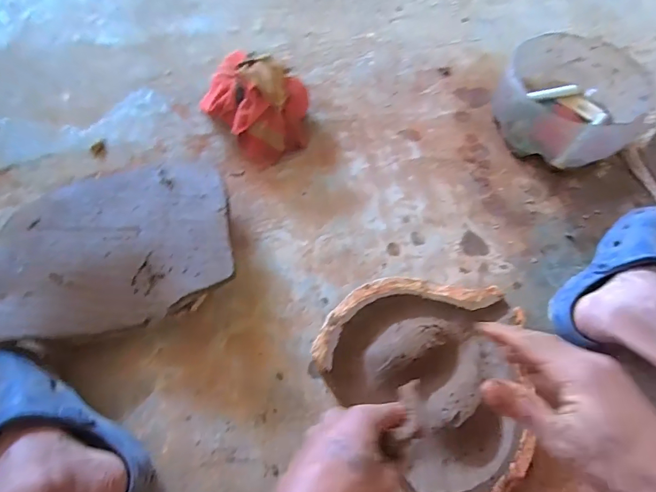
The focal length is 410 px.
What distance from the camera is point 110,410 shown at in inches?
20.41

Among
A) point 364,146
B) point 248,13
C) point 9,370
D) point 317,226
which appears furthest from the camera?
point 248,13

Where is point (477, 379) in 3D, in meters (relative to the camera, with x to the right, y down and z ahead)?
(0.182, 0.163, 0.490)

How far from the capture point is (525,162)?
734mm

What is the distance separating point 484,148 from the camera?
74.6 centimetres

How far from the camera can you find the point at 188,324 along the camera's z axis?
1.924ft

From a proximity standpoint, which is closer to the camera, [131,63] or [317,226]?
[317,226]

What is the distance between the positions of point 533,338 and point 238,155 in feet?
1.891

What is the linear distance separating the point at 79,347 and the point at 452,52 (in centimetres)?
87.3

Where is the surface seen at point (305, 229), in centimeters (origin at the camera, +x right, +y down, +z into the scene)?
(-3.6, -2.6, 65.5)

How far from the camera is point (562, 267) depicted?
63.7cm

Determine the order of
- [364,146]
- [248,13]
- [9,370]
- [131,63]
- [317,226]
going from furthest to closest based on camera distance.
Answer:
[248,13], [131,63], [364,146], [317,226], [9,370]

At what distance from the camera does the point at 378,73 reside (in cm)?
83.0

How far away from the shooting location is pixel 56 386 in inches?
19.29

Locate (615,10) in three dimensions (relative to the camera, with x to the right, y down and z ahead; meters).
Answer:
(0.689, -0.564, 0.954)

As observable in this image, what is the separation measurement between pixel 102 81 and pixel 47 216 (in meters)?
0.350

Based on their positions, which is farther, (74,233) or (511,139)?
(511,139)

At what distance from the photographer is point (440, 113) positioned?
782 millimetres

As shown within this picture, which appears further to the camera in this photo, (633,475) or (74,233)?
(74,233)

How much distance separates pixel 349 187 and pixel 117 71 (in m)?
0.518

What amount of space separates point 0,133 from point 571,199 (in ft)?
3.365

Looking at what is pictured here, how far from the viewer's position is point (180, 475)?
0.488m

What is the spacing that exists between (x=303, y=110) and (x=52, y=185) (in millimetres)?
437
